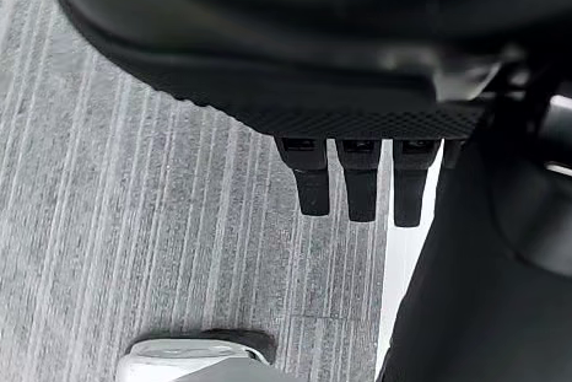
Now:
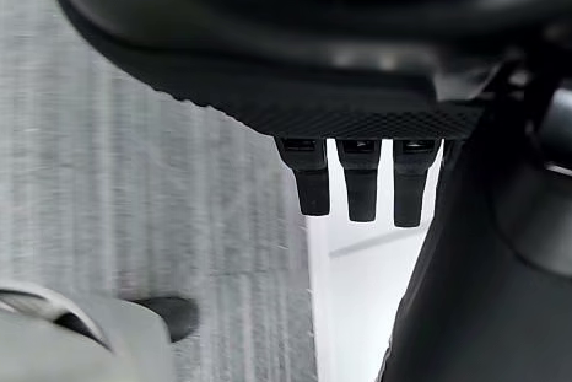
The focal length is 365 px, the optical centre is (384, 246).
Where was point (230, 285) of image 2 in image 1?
[307, 327]
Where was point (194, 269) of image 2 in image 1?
[279, 307]
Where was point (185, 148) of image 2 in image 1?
[292, 198]
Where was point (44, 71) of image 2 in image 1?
[190, 119]
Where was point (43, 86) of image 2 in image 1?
[187, 131]
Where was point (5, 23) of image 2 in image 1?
hidden
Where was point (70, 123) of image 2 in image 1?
[203, 165]
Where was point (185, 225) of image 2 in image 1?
[279, 266]
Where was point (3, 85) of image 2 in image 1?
[154, 125]
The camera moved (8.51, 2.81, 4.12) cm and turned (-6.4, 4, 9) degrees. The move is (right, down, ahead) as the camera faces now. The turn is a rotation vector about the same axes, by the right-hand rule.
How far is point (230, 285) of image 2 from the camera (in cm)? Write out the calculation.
Same point in image 1: (307, 327)
Lens distortion: small
Without the rotation = (307, 327) rotated by (6.4, -4, -9) degrees = (292, 299)
Disparity in x = 292 − 230 = 62 px
Pixels from centre = 292 − 384 = -92 px
Depth = (focal length × move right − pixels from centre × move ahead) ÷ disparity = (365 × 8.51 − (-92) × 4.12) ÷ 62 = (3106.15 − (-379.04)) ÷ 62 = 3485.19 ÷ 62 = 56.2 cm
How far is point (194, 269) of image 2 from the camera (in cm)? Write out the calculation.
Same point in image 1: (279, 307)
Lens distortion: small
Without the rotation = (279, 307) rotated by (6.4, -4, -9) degrees = (261, 284)
Disparity in x = 261 − 194 = 67 px
Pixels from centre = 261 − 384 = -123 px
Depth = (focal length × move right − pixels from centre × move ahead) ÷ disparity = (365 × 8.51 − (-123) × 4.12) ÷ 67 = (3106.15 − (-506.76)) ÷ 67 = 3612.91 ÷ 67 = 53.9 cm
